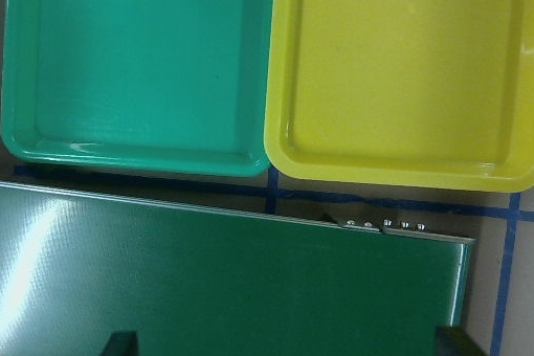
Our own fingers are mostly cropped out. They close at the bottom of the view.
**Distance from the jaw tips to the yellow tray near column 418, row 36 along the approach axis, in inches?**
12.5 inches

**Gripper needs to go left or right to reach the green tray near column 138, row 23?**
left

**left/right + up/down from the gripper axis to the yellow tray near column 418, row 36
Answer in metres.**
0.151 metres right, 0.153 metres up

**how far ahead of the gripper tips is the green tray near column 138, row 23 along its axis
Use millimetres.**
316 millimetres

